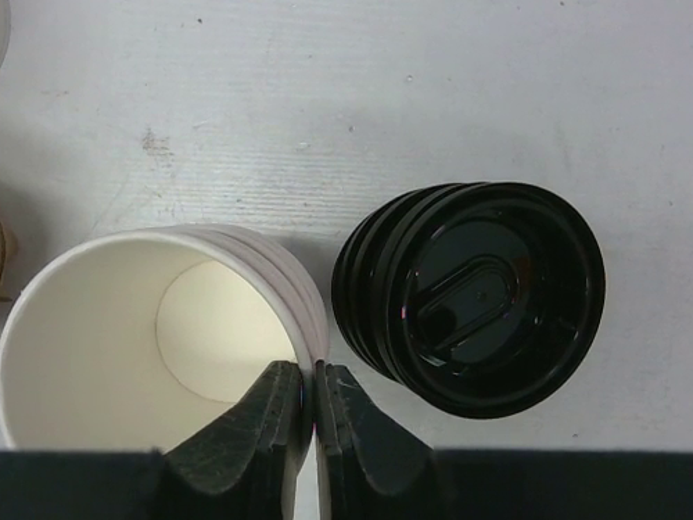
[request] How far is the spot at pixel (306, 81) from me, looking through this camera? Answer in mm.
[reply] 291 mm.
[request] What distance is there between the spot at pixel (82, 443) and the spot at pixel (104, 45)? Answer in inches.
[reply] 8.9 in.
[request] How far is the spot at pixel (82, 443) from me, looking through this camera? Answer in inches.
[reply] 6.5 in.
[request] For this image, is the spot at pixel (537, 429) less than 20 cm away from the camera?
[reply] No.
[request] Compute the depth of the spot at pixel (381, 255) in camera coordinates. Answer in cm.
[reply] 20.9 cm.
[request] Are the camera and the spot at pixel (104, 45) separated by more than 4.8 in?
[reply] Yes.
